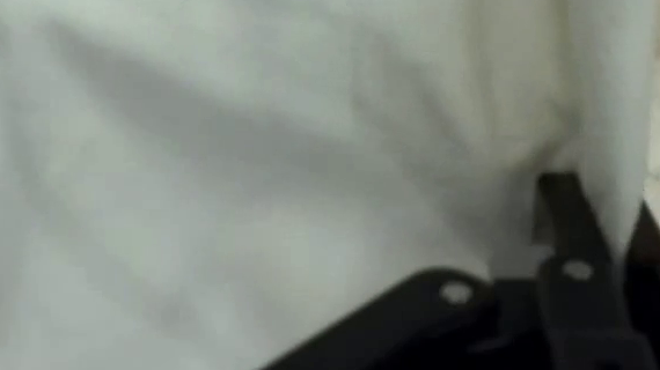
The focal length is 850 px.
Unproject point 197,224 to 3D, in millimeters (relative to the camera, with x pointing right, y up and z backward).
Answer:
(-35, -11, -239)

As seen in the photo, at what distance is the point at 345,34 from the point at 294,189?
0.045 meters

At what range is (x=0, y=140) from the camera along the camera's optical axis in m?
0.238

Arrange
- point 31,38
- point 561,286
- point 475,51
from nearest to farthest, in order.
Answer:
point 561,286
point 475,51
point 31,38

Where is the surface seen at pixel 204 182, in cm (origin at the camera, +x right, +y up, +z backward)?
(-3.3, 0.1, -23.6)

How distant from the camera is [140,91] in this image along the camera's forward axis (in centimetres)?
23.1

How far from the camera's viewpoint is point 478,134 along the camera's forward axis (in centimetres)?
20.8

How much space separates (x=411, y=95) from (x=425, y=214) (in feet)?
0.108

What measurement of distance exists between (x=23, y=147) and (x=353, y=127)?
8.8cm

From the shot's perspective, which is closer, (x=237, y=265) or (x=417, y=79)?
(x=417, y=79)

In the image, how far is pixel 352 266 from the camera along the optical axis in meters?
0.235

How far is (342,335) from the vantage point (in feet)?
0.361

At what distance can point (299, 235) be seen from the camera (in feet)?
0.774

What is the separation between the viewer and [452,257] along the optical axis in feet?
0.746

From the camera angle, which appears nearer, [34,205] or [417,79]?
[417,79]

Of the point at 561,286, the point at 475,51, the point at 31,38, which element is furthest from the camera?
the point at 31,38

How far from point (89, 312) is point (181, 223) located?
0.119ft

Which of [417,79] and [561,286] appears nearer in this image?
[561,286]

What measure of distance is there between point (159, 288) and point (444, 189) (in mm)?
84

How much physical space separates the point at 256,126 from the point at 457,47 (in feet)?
0.193

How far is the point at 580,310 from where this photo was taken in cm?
11.4

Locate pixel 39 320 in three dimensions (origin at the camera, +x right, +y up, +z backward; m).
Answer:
(-0.079, -0.037, -0.249)

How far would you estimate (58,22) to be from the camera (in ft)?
0.748
